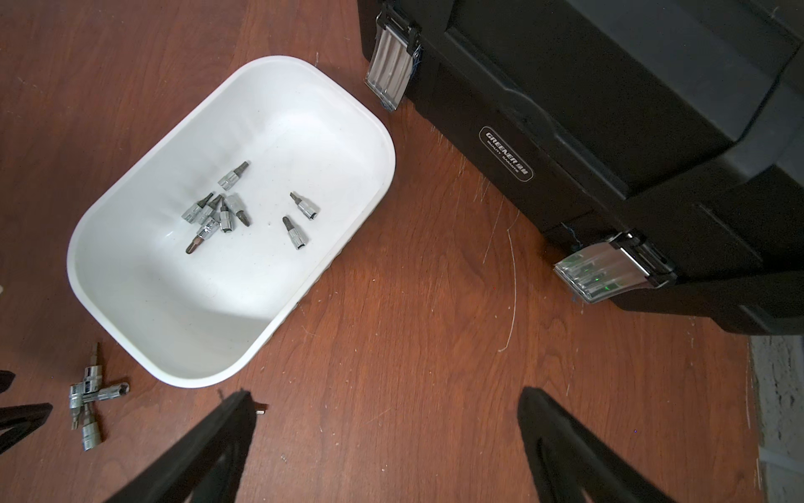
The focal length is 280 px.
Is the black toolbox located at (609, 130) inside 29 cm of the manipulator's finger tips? Yes.
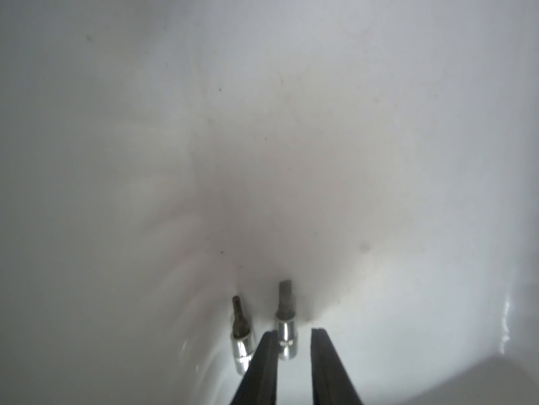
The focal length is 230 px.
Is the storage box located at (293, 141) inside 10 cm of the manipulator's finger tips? Yes.
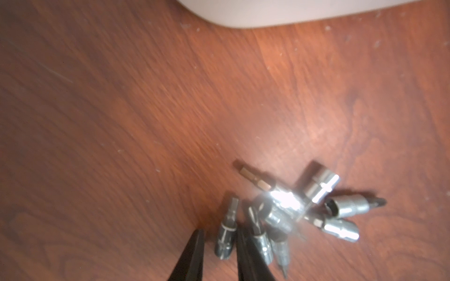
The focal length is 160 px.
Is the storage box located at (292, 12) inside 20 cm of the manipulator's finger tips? Yes.
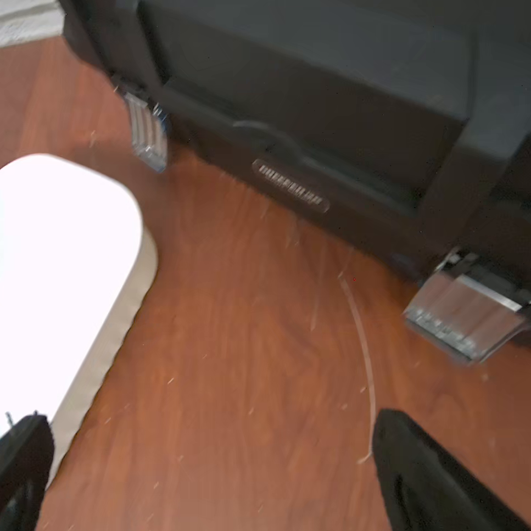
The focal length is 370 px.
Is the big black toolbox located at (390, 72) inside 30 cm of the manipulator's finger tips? Yes.
